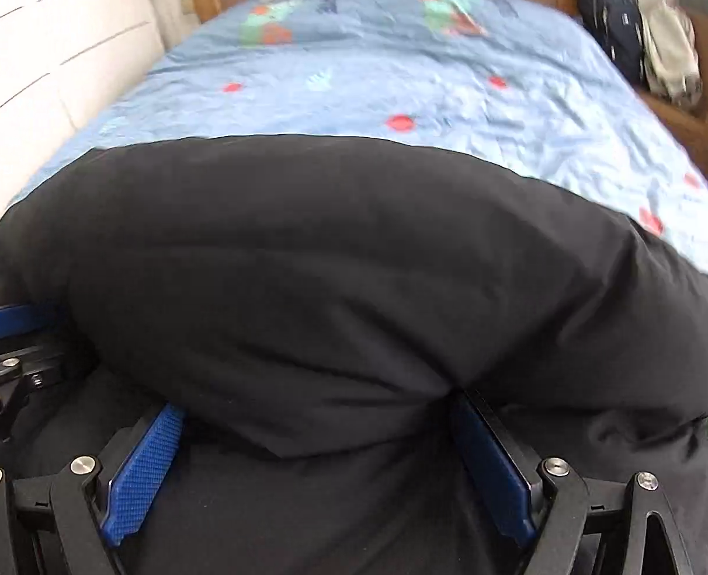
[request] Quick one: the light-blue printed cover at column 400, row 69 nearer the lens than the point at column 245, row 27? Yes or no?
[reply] Yes.
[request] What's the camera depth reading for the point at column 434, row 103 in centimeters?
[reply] Approx. 49.5 cm.
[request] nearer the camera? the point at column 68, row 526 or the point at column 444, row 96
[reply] The point at column 68, row 526.
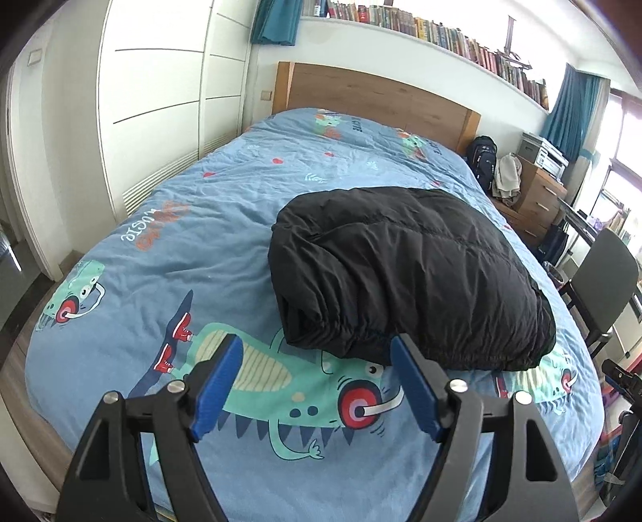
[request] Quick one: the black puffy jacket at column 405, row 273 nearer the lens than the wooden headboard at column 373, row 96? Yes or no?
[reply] Yes.
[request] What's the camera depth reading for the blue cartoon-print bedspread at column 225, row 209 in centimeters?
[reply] Approx. 55.4 cm.
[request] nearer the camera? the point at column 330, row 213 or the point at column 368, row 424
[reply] The point at column 368, row 424.
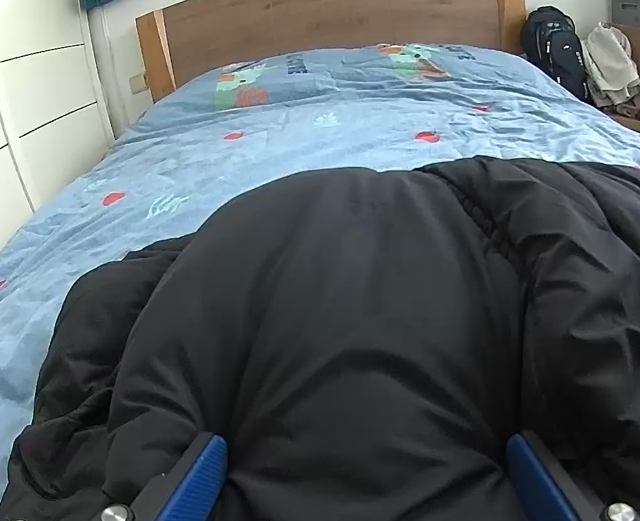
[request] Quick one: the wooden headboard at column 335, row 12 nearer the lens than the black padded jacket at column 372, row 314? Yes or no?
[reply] No.
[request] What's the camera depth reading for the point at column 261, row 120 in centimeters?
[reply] Approx. 87.8 cm.
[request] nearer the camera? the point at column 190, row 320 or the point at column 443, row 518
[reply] The point at column 443, row 518.
